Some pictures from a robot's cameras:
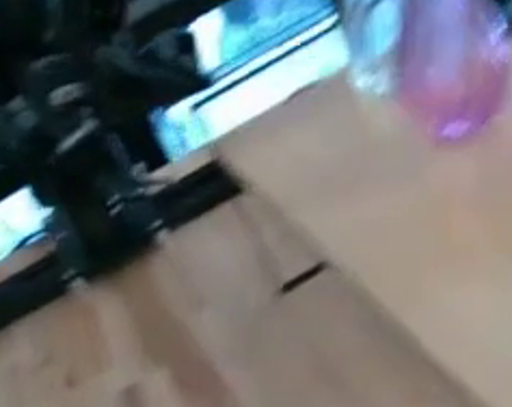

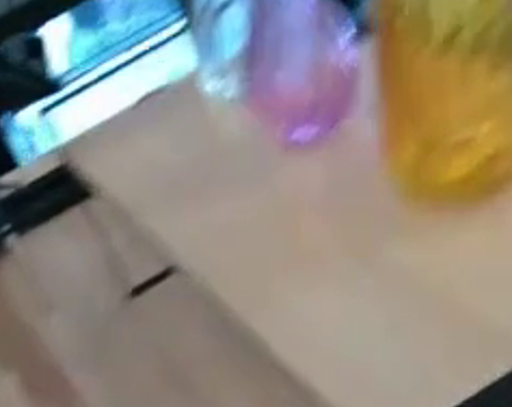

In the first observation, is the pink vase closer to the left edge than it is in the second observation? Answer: No.
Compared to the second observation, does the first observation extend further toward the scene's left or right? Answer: Left.
